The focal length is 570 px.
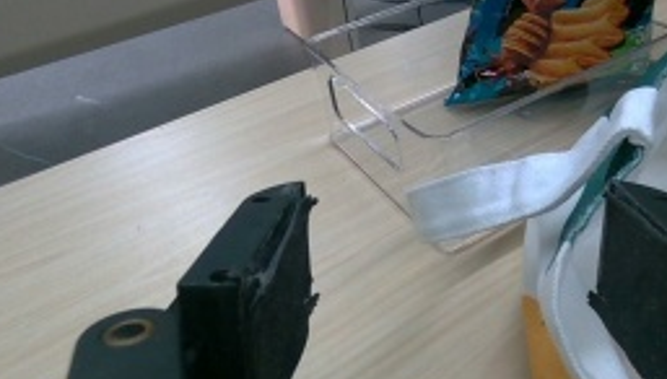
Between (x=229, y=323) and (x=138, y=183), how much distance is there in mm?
371

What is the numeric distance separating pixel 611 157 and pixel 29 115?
6.764 ft

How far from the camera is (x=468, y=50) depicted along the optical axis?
0.38 metres

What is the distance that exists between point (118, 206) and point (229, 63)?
1.70 meters

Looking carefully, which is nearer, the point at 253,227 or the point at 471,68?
the point at 253,227

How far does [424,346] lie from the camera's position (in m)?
0.27

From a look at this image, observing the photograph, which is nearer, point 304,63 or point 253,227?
point 253,227

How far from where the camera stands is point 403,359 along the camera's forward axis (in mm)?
266

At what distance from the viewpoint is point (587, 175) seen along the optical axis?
0.555 feet

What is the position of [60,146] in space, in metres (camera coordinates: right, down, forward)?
(-0.777, -0.125, 1.754)

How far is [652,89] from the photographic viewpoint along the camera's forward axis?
0.17m

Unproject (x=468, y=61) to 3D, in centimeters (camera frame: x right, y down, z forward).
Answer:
(9.5, -9.0, 38.6)

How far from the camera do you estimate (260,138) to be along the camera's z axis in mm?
438

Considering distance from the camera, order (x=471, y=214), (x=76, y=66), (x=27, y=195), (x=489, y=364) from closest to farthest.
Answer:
1. (x=471, y=214)
2. (x=489, y=364)
3. (x=27, y=195)
4. (x=76, y=66)

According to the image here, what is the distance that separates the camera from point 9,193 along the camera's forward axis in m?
0.44

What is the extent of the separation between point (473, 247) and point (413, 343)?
7.1 centimetres

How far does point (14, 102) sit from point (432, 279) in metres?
2.07

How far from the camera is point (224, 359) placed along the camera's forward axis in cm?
7.2

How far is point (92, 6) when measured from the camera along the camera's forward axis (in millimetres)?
1419

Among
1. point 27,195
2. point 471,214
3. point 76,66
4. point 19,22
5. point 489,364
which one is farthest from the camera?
point 76,66

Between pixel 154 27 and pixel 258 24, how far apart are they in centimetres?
81.5

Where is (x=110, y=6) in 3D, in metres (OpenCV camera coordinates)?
(-0.529, -0.441, 1.437)
